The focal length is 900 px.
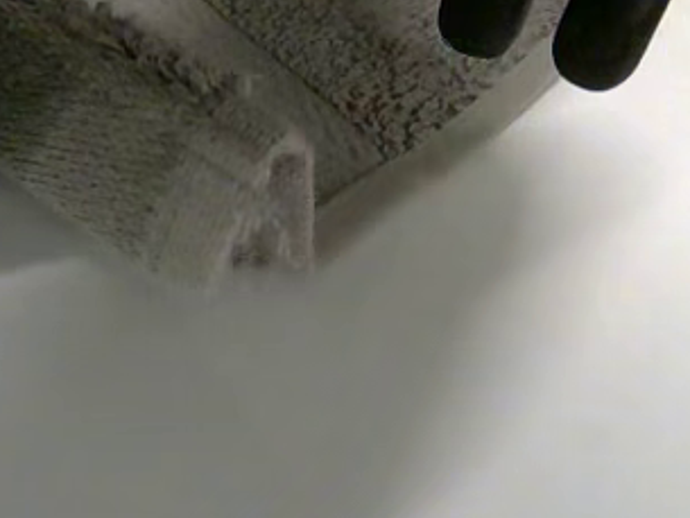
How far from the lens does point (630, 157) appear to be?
0.20 meters

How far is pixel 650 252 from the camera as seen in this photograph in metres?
0.18

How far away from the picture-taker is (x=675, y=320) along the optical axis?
0.17 m

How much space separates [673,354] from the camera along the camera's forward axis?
16.6 cm

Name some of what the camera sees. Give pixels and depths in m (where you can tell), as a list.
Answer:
- towel [105, 80]
- table [600, 399]: 0.151 m
